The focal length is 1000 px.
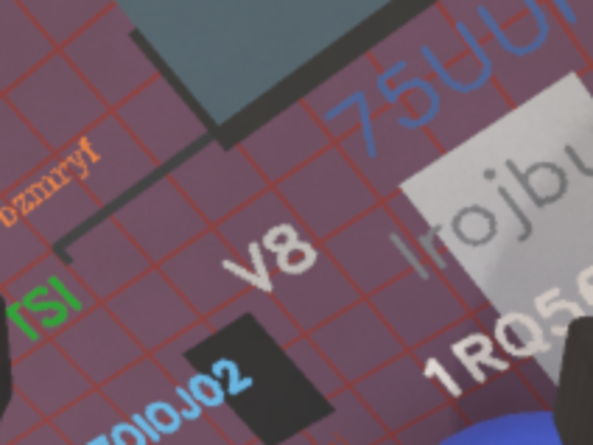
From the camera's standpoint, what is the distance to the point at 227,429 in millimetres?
166

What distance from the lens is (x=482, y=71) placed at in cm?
13.7

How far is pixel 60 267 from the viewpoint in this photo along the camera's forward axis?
0.507ft

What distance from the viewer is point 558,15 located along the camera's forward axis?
133mm
